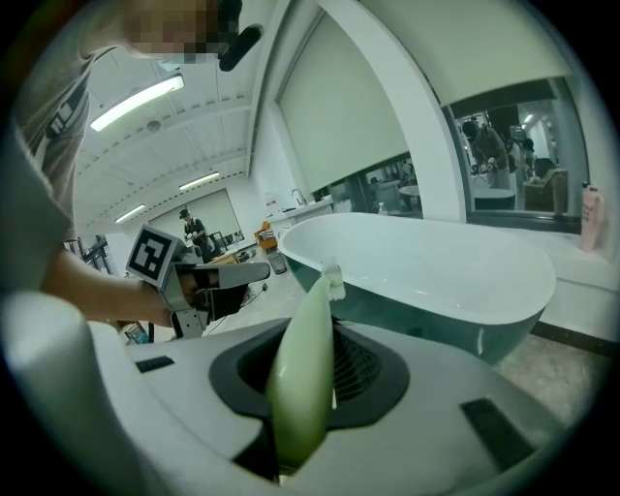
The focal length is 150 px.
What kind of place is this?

It is a bright indoor room with white walls, large windows and ceiling lights.

Distance of the surface at (285, 169) from the lens, in metres? Digits only.

2.000

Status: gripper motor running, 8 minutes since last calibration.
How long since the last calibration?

8 minutes.

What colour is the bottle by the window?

Pink.

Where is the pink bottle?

It is on the ledge next to the window, at the right.

